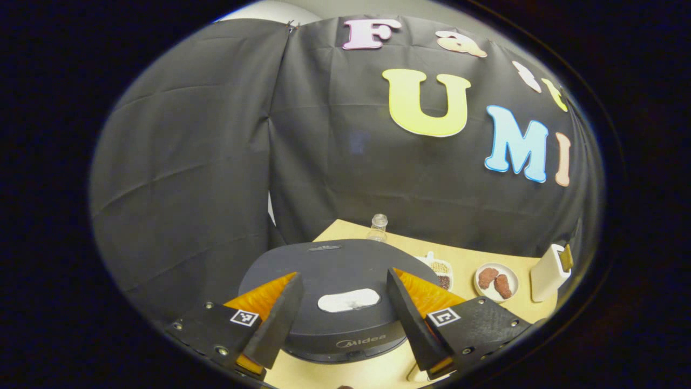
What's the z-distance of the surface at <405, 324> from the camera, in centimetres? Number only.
7.9
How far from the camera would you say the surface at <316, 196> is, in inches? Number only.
31.7
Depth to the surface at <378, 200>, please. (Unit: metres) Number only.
0.720
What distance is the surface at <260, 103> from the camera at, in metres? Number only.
0.625
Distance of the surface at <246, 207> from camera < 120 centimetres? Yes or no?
Yes
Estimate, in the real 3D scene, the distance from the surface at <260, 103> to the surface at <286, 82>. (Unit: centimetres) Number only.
18.1
